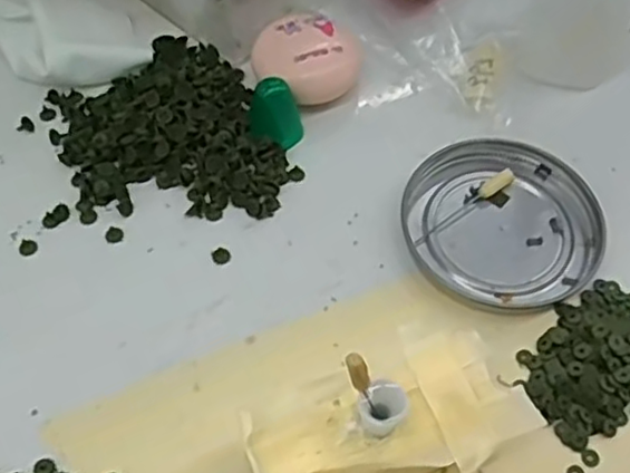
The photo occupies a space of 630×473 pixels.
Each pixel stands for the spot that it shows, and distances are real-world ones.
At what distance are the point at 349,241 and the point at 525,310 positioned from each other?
0.243ft

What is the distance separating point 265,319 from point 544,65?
0.176 metres

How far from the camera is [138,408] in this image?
0.873ft

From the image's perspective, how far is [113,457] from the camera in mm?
255

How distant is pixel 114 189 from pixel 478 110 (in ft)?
0.531

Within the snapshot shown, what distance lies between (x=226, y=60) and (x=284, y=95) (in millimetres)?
53

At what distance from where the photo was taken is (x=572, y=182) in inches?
12.29

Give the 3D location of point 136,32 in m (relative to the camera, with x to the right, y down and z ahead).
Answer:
(-0.087, -0.099, 0.362)

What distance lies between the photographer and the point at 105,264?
0.297 metres

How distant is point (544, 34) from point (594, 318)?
135 mm

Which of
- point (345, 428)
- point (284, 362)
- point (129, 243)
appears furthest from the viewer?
point (129, 243)

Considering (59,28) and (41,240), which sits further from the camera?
(59,28)

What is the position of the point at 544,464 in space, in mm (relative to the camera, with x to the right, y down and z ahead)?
(79, 79, 256)

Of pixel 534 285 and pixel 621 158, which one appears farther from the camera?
pixel 621 158

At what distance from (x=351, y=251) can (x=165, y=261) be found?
0.075 m

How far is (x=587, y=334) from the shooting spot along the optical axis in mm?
274

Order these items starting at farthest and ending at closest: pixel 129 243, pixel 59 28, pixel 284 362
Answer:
pixel 59 28, pixel 129 243, pixel 284 362

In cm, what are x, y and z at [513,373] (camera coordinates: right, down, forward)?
(7.3, 5.0, 27.3)

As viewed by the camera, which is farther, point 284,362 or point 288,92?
point 288,92

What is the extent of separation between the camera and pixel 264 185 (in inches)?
12.25

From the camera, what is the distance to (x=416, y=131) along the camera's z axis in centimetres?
33.1

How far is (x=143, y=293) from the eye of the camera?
0.290 m

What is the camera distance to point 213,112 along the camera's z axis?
32.7cm
